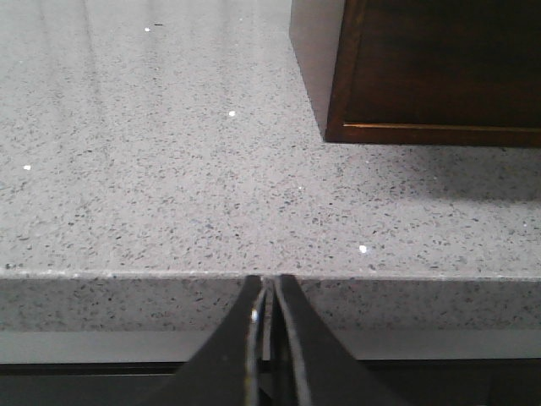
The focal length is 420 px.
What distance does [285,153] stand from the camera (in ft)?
0.89

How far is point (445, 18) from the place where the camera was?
0.24 metres

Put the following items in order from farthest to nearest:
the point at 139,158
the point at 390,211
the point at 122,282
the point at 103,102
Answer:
the point at 103,102 → the point at 139,158 → the point at 390,211 → the point at 122,282

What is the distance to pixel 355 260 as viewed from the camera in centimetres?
19.6

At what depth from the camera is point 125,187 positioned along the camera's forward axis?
235mm

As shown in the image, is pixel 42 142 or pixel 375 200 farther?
pixel 42 142

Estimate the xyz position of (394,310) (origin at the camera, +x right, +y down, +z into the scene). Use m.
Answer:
(0.058, 0.059, 0.197)

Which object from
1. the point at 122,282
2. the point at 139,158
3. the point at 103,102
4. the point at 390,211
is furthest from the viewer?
the point at 103,102

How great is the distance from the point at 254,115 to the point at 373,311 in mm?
174

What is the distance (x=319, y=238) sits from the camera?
8.15 inches

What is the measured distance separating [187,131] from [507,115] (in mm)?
214

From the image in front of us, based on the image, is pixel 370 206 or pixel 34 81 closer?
pixel 370 206

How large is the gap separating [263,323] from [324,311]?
11.7 cm

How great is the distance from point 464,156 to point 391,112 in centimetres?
5.6

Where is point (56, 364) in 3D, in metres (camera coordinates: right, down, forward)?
(-0.107, 0.089, 0.209)

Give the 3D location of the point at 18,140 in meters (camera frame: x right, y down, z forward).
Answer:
(-0.163, -0.029, 0.271)

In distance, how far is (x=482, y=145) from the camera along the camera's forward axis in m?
0.29

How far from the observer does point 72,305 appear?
19.1cm

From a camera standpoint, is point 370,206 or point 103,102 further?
point 103,102

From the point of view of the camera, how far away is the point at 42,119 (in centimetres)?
29.6

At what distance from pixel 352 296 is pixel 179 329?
83 millimetres

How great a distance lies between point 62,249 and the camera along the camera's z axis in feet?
0.64

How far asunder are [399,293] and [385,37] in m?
0.14
